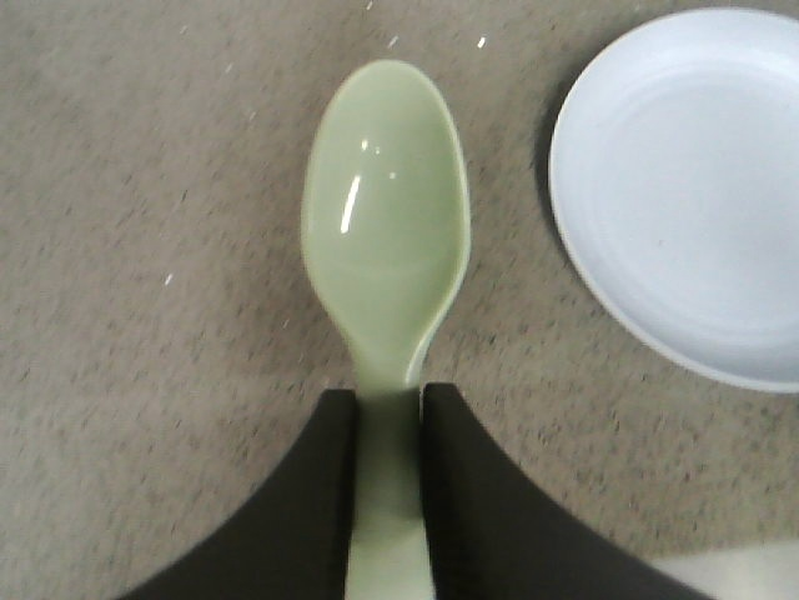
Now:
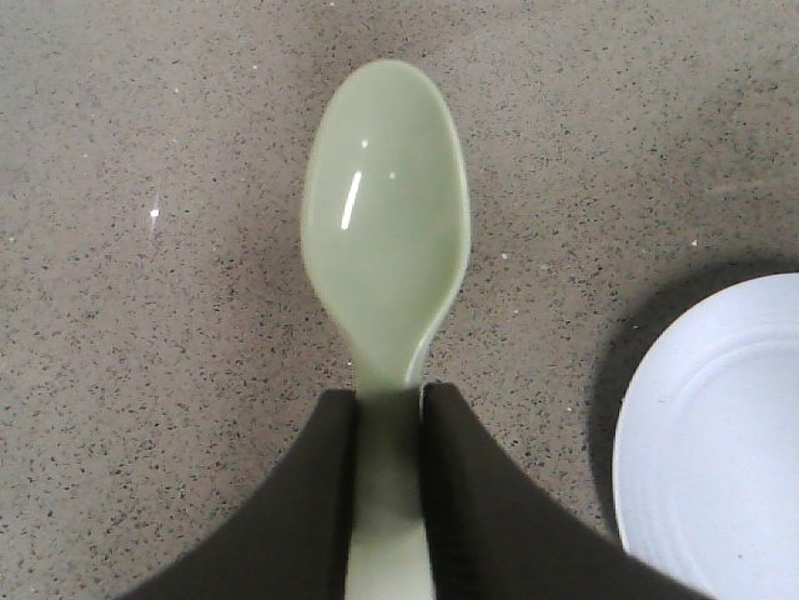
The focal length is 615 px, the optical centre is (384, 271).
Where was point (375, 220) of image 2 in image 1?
moved
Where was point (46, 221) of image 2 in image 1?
out of view
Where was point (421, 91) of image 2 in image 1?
moved
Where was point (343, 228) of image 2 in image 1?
moved
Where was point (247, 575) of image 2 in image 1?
on the gripper
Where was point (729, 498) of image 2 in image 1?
[667, 193]
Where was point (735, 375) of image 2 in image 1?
[677, 99]
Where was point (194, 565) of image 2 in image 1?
on the gripper
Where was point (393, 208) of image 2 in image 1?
moved
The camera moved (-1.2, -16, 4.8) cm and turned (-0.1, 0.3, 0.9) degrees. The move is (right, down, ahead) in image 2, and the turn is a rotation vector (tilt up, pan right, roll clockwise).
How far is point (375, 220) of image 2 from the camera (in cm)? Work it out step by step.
In image 1: it moved, so can't triangulate
Estimated depth ≈ 13.1 cm
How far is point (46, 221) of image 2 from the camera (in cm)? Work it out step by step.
In image 1: out of view, so can't triangulate
Estimated depth ≈ 37.3 cm
